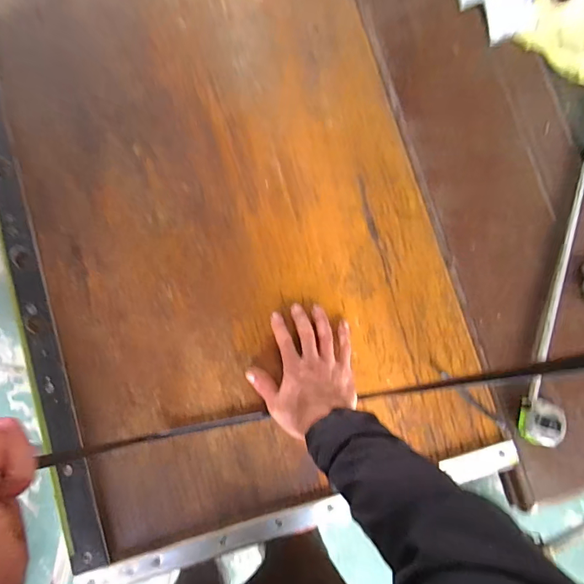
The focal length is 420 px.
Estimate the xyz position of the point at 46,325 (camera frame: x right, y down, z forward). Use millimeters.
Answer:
(-355, 51, 585)

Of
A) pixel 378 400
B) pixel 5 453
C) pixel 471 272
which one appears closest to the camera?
pixel 5 453

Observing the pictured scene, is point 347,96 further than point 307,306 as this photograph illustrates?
Yes

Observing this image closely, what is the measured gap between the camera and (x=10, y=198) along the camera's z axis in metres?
0.628

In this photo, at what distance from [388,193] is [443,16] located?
0.336 metres

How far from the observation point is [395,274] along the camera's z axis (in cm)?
67.2

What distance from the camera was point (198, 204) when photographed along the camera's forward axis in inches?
26.07

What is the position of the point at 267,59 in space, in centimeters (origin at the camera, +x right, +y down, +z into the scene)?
(-4.2, -36.5, 72.9)

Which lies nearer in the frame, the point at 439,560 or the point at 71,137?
the point at 439,560

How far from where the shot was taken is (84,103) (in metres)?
0.677

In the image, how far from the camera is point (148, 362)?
23.45 inches

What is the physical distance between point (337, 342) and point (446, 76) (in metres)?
0.489

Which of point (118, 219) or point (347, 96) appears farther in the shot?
point (347, 96)

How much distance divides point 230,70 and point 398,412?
23.40 inches

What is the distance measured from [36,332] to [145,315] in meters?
0.155

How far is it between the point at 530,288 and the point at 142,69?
2.290 feet

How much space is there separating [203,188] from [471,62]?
500 millimetres

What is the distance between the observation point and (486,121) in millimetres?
751

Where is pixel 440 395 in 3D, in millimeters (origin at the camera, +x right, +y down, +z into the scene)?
(220, 158, 628)

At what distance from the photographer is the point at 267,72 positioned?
0.722 m

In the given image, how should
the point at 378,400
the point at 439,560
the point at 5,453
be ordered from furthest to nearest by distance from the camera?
1. the point at 378,400
2. the point at 439,560
3. the point at 5,453

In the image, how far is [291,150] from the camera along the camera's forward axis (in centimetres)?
70.0

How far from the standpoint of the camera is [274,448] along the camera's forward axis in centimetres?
58.6
